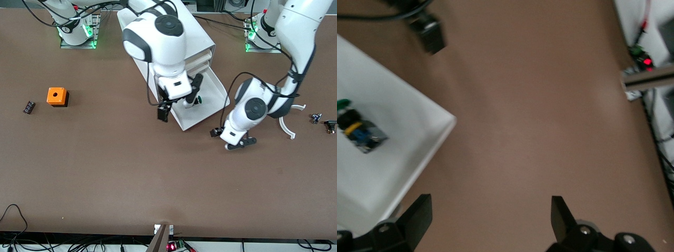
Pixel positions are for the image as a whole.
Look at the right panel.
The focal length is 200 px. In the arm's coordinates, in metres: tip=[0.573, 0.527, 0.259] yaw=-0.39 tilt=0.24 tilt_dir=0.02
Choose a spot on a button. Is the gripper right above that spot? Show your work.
Button: at (355, 129)
Going straight down, the gripper lands at: (472, 152)
Gap right in the picture: about -0.160 m
Gap up in the picture: about 0.058 m
Picture right, in the arm's axes = (cos(yaw), sin(yaw)) = (cos(-0.39), sin(-0.39)) = (0.925, -0.380)
Picture up, in the arm's axes = (-sin(yaw), cos(yaw)) = (0.380, 0.925)
Move = gap right * picture right + gap up * picture up = -0.160 * (0.925, -0.380) + 0.058 * (0.380, 0.925) = (-0.126, 0.114) m
Goal = tip + move = (0.573, 0.527) + (-0.126, 0.114) = (0.447, 0.641) m
Length of the move = sqrt((-0.126)^2 + 0.114^2) = 0.170 m
Lined up (within 0.02 m)? 0.170 >= 0.02, so no
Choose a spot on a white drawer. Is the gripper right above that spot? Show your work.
White drawer: at (395, 168)
Going straight down, the gripper lands at: (472, 152)
Gap right in the picture: about -0.128 m
Gap up in the picture: about -0.008 m
Picture right, in the arm's axes = (cos(yaw), sin(yaw)) = (cos(-0.39), sin(-0.39)) = (0.925, -0.380)
Picture up, in the arm's axes = (-sin(yaw), cos(yaw)) = (0.380, 0.925)
Move = gap right * picture right + gap up * picture up = -0.128 * (0.925, -0.380) + (-0.008) * (0.380, 0.925) = (-0.121, 0.041) m
Goal = tip + move = (0.573, 0.527) + (-0.121, 0.041) = (0.452, 0.568) m
Length of the move = sqrt((-0.121)^2 + 0.041^2) = 0.128 m
Lined up (within 0.02 m)? 0.128 >= 0.02, so no
